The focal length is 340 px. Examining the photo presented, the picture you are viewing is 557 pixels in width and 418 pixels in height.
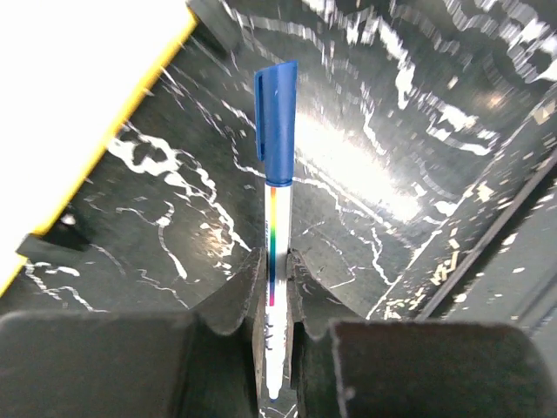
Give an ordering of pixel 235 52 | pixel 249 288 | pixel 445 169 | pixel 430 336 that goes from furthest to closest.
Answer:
pixel 445 169 > pixel 235 52 > pixel 249 288 > pixel 430 336

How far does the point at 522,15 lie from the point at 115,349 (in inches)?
10.36

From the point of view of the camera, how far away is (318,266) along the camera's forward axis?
0.223 meters

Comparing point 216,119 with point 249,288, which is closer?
point 249,288

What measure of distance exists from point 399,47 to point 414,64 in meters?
0.013

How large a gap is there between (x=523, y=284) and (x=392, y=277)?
0.095m

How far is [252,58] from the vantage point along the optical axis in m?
0.194

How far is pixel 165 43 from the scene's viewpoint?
163 mm

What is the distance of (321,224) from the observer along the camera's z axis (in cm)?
21.7

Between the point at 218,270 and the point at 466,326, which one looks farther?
the point at 218,270

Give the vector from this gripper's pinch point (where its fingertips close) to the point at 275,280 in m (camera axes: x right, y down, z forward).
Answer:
(0.000, 0.011, 0.000)

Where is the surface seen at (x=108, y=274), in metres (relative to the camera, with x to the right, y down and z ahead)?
(-0.109, 0.040, 0.215)

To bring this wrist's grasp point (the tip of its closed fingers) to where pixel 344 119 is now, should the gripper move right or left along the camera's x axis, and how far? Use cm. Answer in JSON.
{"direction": "right", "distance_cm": 4.1}

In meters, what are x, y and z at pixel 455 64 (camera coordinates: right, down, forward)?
(0.105, -0.088, 0.201)

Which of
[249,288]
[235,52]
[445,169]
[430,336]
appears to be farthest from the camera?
[445,169]

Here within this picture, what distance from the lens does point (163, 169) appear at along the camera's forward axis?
204 millimetres

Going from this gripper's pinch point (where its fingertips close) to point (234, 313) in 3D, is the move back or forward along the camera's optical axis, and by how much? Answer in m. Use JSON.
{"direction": "back", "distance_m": 0.068}

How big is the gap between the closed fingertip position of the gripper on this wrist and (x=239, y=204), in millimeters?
70

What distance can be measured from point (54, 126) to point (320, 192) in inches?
5.72

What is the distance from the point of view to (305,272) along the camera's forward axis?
11.5 centimetres

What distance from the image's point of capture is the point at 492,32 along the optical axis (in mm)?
199

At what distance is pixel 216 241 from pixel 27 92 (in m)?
0.121

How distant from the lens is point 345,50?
196mm

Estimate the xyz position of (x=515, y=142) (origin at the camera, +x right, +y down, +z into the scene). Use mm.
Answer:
(158, -47, 225)

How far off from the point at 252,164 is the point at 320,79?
0.064 metres

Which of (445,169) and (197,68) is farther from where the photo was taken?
(445,169)

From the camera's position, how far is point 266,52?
194 mm
